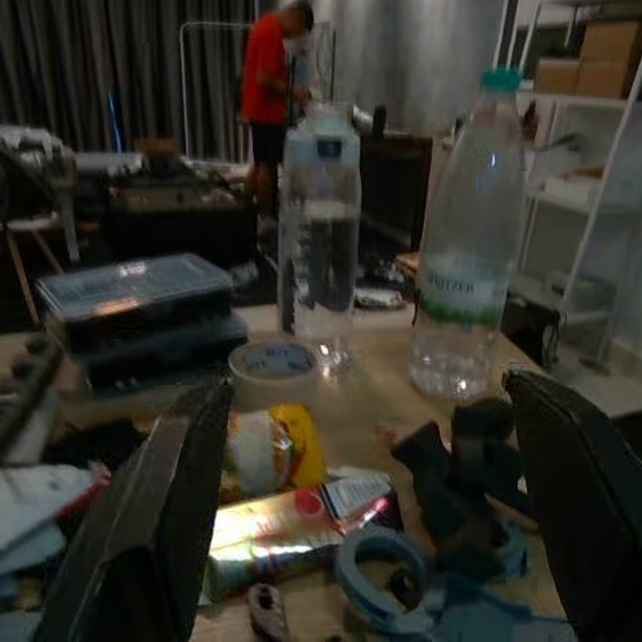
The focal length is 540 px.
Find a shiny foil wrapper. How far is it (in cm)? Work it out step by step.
Position in the image: (273, 538)
Edge pixels: (283, 494), (308, 569)
Size in the image = sqrt((308 - 283)**2 + (569 - 494)**2) = 79 px
Real size ~ 4.5 cm
Distance from the camera = focal length * real size / size in the image = 540 * 4.5 / 79 = 30.8 cm
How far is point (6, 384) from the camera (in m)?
0.402
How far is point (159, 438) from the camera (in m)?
0.083
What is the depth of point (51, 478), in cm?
32.0
